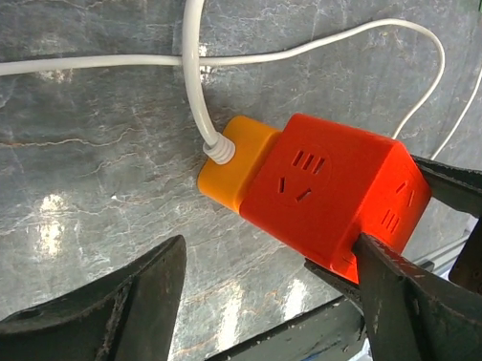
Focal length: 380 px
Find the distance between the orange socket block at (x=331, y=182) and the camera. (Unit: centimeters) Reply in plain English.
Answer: Looking through the camera, the orange socket block at (x=331, y=182) is about 15.6 cm away.
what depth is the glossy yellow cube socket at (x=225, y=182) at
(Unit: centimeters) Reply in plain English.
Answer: The depth of the glossy yellow cube socket at (x=225, y=182) is 19.0 cm.
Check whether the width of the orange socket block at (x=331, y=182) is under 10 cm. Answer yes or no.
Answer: yes
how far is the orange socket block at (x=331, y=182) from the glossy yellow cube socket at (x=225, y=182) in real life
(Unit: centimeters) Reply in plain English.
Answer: In the real scene, the glossy yellow cube socket at (x=225, y=182) and the orange socket block at (x=331, y=182) are separated by 5.9 cm, point to point.
